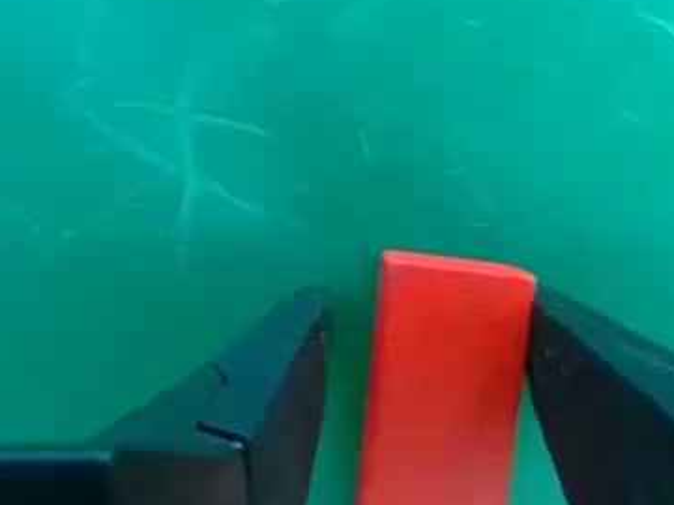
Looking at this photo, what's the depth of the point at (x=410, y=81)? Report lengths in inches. 4.2
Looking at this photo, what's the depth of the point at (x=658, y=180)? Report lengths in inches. 4.2
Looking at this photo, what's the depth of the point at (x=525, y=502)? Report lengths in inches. 4.5
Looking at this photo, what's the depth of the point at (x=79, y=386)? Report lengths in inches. 4.6
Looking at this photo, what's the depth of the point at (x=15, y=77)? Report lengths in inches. 4.3
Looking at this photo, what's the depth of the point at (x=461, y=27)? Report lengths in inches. 4.2
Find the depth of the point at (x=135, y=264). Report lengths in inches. 4.4
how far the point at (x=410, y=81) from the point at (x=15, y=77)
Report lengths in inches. 2.8
